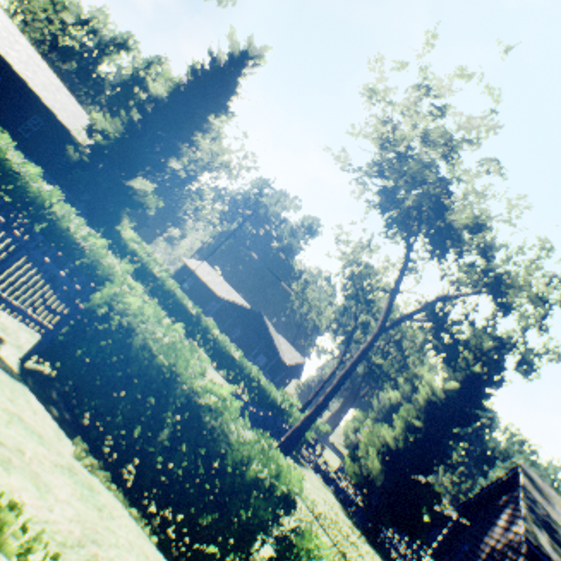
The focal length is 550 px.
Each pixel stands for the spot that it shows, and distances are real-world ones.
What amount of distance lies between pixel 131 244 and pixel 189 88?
15.5 meters

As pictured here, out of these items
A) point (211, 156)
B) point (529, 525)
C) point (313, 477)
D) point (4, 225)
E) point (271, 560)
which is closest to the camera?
point (4, 225)

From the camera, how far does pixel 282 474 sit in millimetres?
8935

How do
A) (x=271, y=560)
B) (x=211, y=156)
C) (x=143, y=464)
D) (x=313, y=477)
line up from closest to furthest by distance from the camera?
(x=271, y=560) < (x=143, y=464) < (x=313, y=477) < (x=211, y=156)

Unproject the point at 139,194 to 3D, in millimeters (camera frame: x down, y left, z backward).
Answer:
(-6711, 10644, -41009)

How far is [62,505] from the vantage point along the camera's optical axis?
454cm

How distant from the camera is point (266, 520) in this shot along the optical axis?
9377 mm

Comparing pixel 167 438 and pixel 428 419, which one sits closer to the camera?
pixel 167 438

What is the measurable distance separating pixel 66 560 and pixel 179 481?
5.28 m

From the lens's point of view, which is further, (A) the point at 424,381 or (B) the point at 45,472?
(A) the point at 424,381

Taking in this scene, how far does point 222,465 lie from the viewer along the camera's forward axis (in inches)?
355

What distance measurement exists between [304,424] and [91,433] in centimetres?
2008

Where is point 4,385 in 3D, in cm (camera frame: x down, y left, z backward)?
(120, 337, -703)

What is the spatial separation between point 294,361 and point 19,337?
64023 mm

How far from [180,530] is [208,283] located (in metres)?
68.5

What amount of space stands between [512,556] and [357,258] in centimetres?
4980

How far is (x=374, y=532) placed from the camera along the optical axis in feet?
123

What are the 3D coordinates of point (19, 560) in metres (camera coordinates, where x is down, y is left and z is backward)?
(1.45, 1.40, -3.26)

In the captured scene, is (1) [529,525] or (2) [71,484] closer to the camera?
(2) [71,484]

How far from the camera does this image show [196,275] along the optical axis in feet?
258

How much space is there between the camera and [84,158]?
39930 mm

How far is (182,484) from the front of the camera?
29.6 ft

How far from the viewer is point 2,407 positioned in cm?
552
